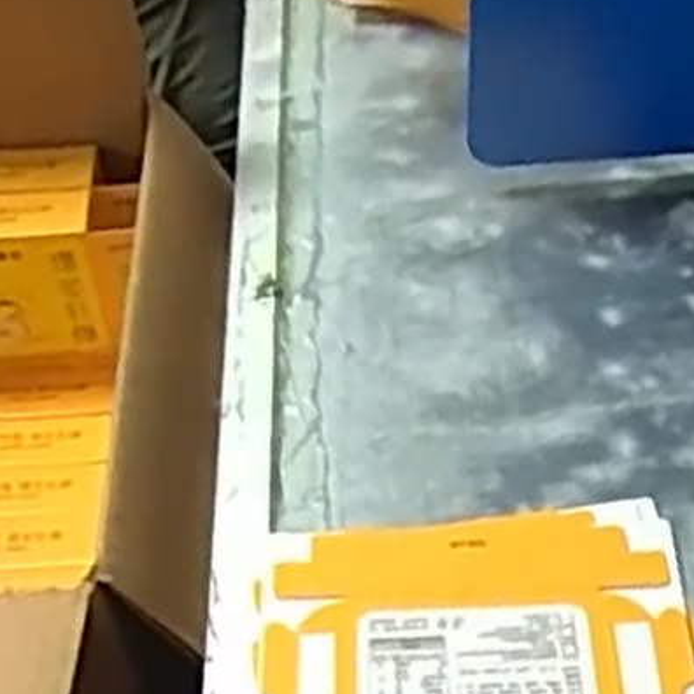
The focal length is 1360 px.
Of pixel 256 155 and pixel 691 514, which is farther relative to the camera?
pixel 256 155

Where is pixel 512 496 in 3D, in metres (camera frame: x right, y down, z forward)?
(0.073, 0.066, 0.596)

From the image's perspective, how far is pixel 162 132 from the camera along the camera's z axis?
2.595 feet

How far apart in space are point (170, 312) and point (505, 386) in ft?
0.771

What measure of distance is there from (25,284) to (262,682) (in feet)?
1.082

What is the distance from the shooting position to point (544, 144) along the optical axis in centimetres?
72.3

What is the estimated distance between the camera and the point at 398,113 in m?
0.804

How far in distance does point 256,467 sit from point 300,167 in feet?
0.704

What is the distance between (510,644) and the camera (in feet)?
1.749

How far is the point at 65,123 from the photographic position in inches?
33.79

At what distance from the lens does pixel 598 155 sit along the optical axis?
732mm

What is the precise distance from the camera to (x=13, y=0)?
0.791 metres

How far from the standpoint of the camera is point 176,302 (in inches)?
31.48

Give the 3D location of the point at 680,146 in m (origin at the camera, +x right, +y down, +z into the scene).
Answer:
(0.178, -0.106, 0.733)

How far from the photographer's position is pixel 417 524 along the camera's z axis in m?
0.586

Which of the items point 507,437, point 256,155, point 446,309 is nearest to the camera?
point 507,437

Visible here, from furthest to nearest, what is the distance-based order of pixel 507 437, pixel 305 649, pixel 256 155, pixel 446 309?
1. pixel 256 155
2. pixel 446 309
3. pixel 507 437
4. pixel 305 649

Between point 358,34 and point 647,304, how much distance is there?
0.946ft

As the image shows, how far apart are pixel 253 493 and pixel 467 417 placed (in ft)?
0.347

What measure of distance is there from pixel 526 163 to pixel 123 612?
0.330 metres

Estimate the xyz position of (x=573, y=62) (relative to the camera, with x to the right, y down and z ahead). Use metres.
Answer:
(0.111, -0.138, 0.676)

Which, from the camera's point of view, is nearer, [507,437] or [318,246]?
[507,437]

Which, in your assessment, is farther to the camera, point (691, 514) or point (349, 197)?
point (349, 197)
